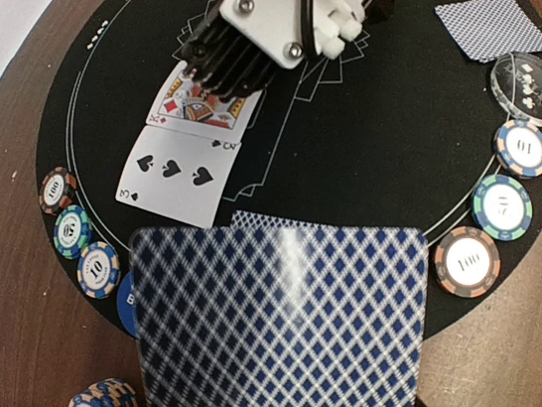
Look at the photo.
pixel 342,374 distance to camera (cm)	5.8
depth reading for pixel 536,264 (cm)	15.4
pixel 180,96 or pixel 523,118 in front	pixel 523,118
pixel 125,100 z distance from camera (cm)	25.9
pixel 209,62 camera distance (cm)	10.8
